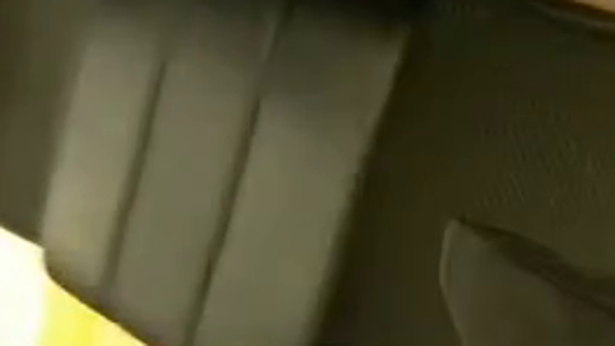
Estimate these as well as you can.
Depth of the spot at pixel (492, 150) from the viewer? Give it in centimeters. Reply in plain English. The depth at the spot at pixel (492, 150) is 19.7 cm.
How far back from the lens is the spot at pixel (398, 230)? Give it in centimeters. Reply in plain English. From the viewpoint of this photo, the spot at pixel (398, 230) is 20.2 cm away.
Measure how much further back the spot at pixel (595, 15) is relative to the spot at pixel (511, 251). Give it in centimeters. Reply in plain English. Along the optical axis, the spot at pixel (595, 15) is offset behind the spot at pixel (511, 251) by 10.0 cm.
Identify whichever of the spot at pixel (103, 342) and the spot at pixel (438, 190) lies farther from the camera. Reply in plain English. Looking at the spot at pixel (103, 342) and the spot at pixel (438, 190), the one further back is the spot at pixel (103, 342).
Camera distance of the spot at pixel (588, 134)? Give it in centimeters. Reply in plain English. The camera's distance to the spot at pixel (588, 134) comes out to 19.4 cm.
